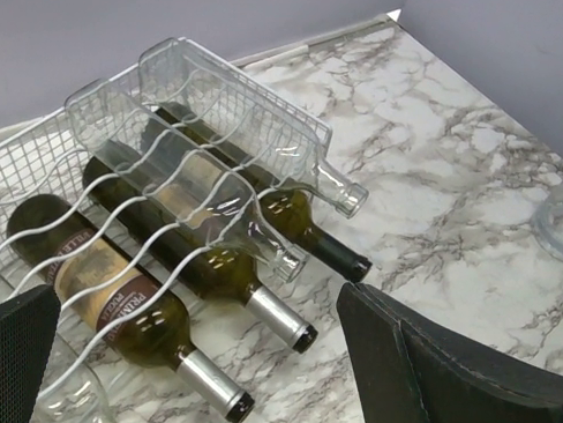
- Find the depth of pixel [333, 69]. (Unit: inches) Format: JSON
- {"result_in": 31.1}
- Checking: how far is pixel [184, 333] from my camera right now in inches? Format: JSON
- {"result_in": 16.8}
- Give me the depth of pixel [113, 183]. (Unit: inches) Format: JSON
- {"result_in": 19.2}
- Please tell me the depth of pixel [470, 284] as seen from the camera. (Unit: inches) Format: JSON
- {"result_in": 22.8}
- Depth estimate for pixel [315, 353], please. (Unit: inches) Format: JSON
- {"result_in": 19.6}
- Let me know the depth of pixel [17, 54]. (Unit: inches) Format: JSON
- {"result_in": 22.5}
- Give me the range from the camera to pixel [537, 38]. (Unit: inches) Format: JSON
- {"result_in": 29.7}
